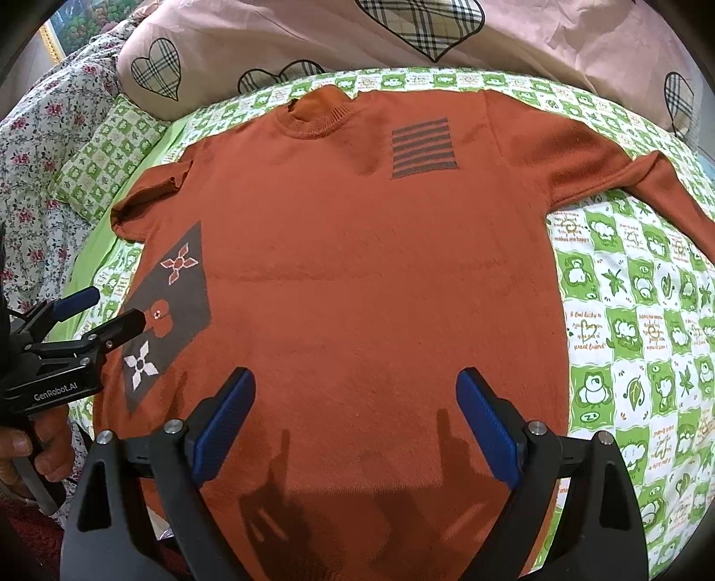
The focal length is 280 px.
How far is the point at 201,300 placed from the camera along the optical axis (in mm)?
245

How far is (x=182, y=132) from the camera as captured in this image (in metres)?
0.454

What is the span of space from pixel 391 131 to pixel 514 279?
20.4 centimetres

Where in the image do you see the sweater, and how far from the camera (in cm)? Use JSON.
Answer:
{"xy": [380, 267], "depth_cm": 20.8}

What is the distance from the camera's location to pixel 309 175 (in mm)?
271

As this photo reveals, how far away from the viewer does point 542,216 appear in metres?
0.183

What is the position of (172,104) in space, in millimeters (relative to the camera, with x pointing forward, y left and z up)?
(457, 468, 490)

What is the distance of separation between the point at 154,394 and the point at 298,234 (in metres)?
0.214

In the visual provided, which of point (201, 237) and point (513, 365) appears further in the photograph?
point (201, 237)

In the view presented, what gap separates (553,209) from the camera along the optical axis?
18.5cm

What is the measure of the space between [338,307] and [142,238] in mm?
369

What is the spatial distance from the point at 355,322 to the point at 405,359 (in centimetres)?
4.6

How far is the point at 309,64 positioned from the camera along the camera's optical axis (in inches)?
13.92

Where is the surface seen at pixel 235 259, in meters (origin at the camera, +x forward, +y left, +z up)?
(0.255, 0.119, 0.036)

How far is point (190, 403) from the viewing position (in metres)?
0.196

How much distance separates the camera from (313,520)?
137mm

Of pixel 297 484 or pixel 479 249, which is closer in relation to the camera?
pixel 297 484
